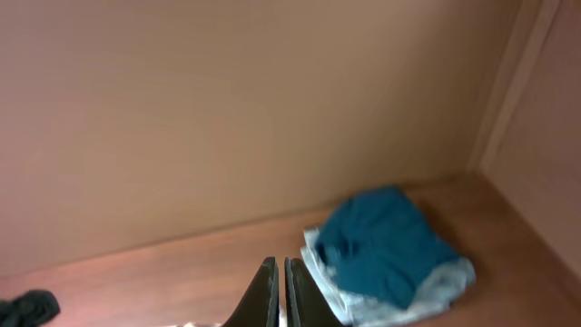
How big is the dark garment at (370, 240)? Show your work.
True span ~ 21.8 cm
Edges: (339, 207), (416, 287)
Span in pixels = sqrt((416 - 339)**2 + (287 - 207)**2) = 111 px
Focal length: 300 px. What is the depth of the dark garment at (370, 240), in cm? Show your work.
Depth = focal length * true span / span in pixels = 300 * 21.8 / 111 = 58.9 cm
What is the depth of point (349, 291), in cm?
52.0
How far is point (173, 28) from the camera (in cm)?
45.9
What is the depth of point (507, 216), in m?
0.67
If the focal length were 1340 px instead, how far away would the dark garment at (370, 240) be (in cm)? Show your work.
Depth = focal length * true span / span in pixels = 1340 * 21.8 / 111 = 263.2 cm
